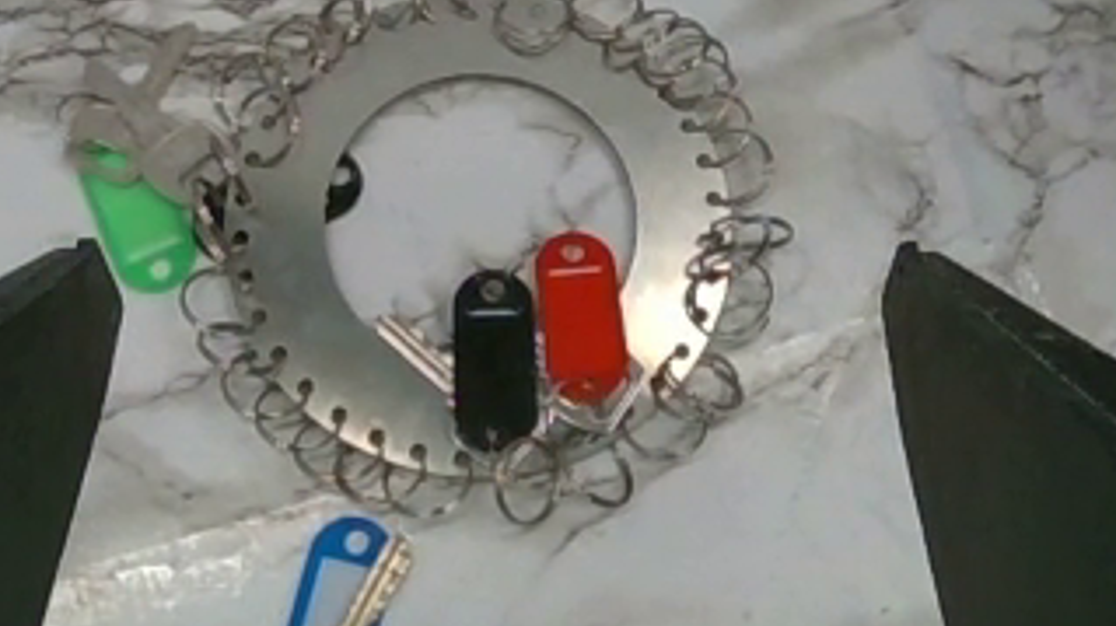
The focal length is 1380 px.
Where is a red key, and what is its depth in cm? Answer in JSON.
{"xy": [582, 299], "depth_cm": 37.0}
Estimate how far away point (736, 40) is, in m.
0.411
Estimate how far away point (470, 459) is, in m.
0.355
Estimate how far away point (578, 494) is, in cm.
35.6
